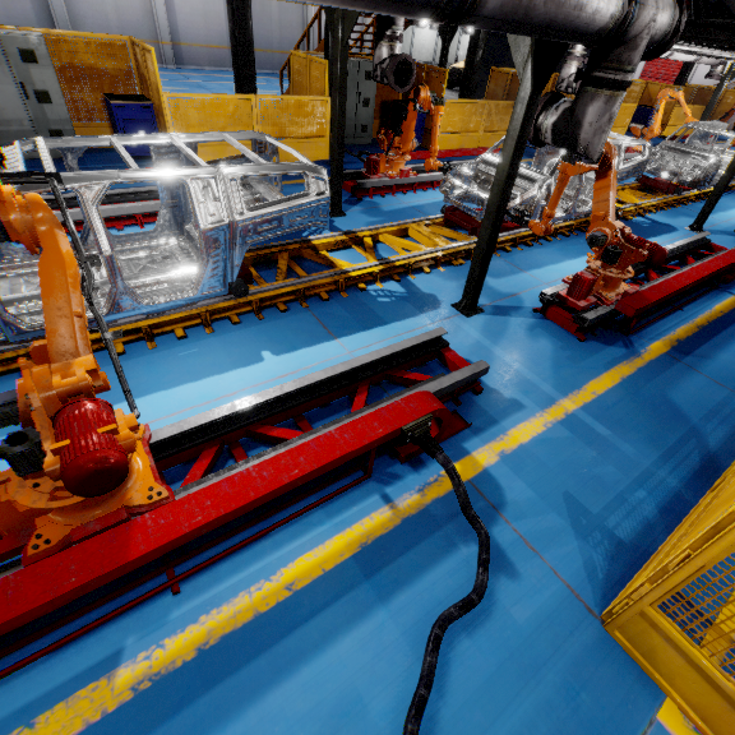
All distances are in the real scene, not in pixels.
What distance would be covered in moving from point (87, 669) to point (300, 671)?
1.27m

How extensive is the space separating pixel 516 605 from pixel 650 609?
86cm

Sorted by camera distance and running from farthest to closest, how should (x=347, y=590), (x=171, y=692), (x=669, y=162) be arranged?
(x=669, y=162) → (x=347, y=590) → (x=171, y=692)

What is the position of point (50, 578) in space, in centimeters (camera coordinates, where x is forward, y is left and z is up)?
(239, 176, -117)

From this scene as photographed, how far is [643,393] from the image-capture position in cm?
494

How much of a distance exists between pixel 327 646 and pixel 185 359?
3276 millimetres

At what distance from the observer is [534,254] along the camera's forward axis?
778cm

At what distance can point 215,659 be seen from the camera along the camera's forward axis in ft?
8.76

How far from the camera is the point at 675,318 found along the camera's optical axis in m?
6.42

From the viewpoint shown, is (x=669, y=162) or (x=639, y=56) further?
(x=669, y=162)

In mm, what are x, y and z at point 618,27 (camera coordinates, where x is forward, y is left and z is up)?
(3540, -2289, 3105)

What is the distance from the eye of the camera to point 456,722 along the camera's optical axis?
251 centimetres

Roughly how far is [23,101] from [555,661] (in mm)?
12443

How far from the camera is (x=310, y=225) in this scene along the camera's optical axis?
492cm

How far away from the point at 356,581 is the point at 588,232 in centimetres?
571

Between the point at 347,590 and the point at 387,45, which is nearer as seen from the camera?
the point at 347,590

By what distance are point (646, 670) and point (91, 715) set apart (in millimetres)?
3466

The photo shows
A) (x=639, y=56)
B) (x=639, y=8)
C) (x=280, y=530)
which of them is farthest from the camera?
(x=639, y=56)

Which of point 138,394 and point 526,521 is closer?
point 526,521

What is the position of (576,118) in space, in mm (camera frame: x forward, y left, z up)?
(4330, -2305, 2757)

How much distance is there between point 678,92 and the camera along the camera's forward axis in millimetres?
13398

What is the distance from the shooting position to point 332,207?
26.8ft

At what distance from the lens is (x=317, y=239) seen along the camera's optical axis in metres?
6.84
